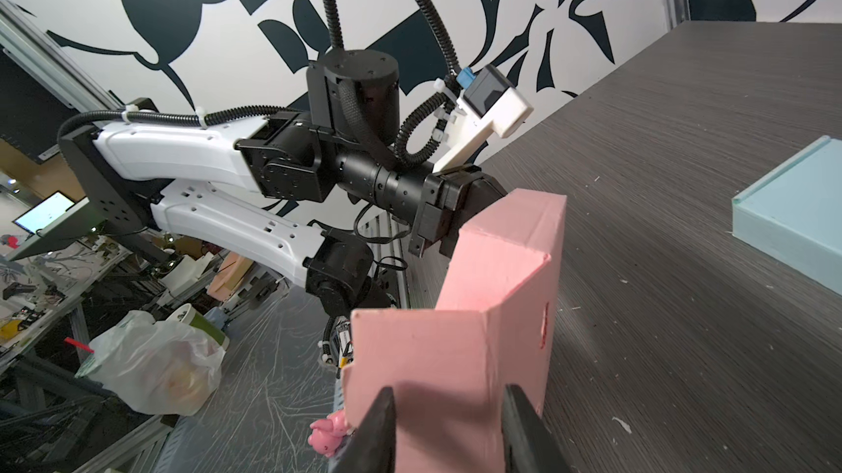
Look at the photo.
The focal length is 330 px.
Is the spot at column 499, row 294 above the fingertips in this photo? Yes.
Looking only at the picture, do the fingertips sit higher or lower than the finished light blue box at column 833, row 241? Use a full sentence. The fingertips are lower in the picture.
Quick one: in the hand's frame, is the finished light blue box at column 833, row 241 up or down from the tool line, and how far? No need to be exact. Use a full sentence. The up/down move of the end effector in its own frame that lines it up with the finished light blue box at column 833, row 241 is 41 mm down.
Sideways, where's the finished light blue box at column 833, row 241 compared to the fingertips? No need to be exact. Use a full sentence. For the fingers to line up with the finished light blue box, the hand should shift 290 mm to the right.
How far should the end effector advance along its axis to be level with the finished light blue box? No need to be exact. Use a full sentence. The approach depth from the fingertips to the finished light blue box is about 147 mm.
